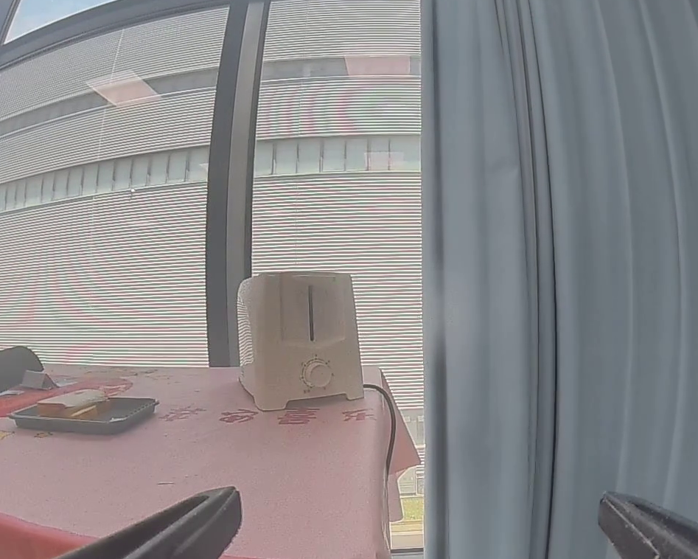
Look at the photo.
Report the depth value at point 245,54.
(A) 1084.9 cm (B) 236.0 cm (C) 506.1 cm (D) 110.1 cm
D
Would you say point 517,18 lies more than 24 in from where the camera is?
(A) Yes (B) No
A
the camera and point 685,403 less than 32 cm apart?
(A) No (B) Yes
A
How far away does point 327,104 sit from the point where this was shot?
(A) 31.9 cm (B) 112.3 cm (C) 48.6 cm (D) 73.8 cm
B
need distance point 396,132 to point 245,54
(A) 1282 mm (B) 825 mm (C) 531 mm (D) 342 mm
C
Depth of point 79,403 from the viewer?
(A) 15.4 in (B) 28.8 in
A
